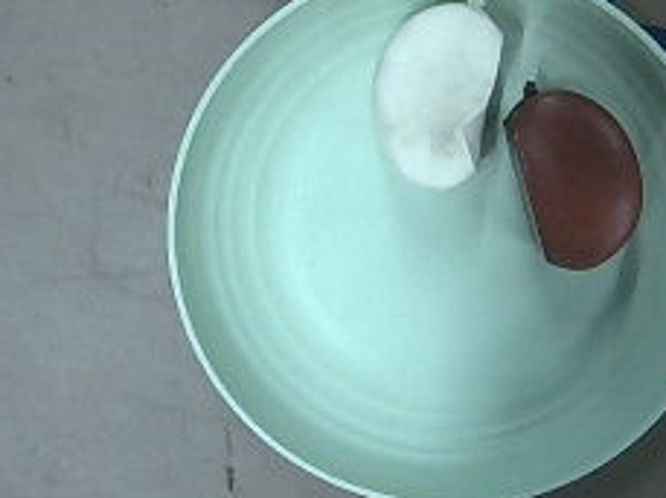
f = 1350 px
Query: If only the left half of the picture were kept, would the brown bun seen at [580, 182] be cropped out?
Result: yes
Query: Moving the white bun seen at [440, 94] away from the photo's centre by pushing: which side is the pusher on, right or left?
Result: left
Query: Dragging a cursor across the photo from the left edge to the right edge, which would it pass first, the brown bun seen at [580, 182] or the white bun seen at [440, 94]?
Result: the white bun
